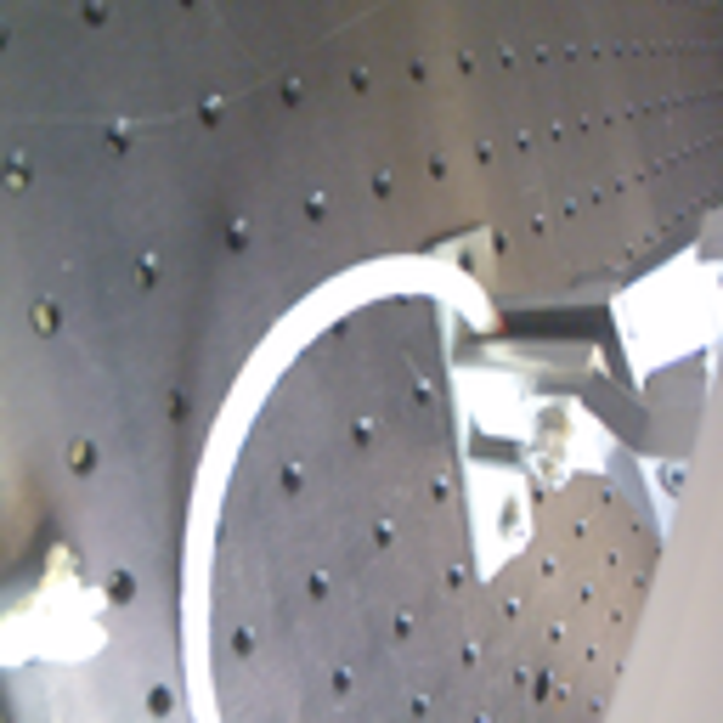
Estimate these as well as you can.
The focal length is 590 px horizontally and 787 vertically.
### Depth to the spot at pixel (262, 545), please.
About 15.0 centimeters from the camera.

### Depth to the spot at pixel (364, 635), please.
About 16.9 centimeters from the camera.

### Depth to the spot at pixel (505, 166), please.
About 21.0 centimeters from the camera.

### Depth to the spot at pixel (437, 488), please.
About 19.1 centimeters from the camera.

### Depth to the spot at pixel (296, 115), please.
About 15.7 centimeters from the camera.

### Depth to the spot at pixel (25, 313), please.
About 11.5 centimeters from the camera.

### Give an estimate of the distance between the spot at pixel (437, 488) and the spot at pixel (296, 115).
That's roughly 9.9 centimeters.

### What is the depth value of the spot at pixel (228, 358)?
About 14.5 centimeters.

